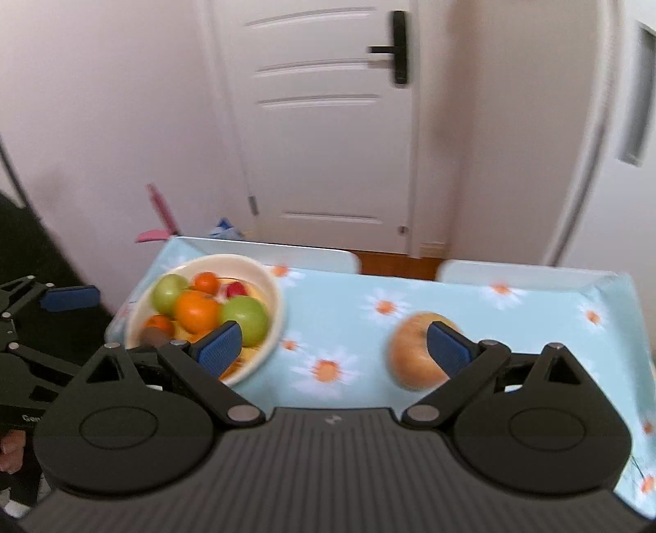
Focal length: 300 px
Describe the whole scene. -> A dark gripper with blue pads on its fingertips is held over a table with a patterned cloth. On the table are a bowl of colourful fruit and a round, brownish object by itself. Behind the table are pale walls and a white door with a black handle.
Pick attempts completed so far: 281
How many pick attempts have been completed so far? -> So far, 281 pick attempts have been completed.
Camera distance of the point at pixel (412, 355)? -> 23.6 centimetres
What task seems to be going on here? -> Possibly picking up and sorting fruit
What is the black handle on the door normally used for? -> It is used to open and close the door.
